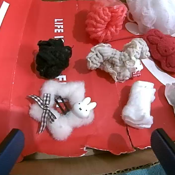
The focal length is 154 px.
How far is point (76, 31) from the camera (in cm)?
20.9
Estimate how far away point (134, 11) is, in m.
0.202
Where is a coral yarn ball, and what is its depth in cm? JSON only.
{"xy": [104, 20], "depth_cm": 16.8}
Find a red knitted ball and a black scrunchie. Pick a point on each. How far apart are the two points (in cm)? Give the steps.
Red knitted ball: pixel (166, 53), depth ≈ 17.7 cm
Black scrunchie: pixel (51, 58), depth ≈ 14.9 cm
Difference across the image ≈ 13.8 cm
Depth difference = 17.7 − 14.9 = 2.8 cm
Distance = √(difference across the image² + depth difference²) = √(13.8² + 2.8²) = 14.1 cm
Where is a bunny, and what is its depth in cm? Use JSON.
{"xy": [61, 110], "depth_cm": 14.3}
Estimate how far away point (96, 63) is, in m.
0.158
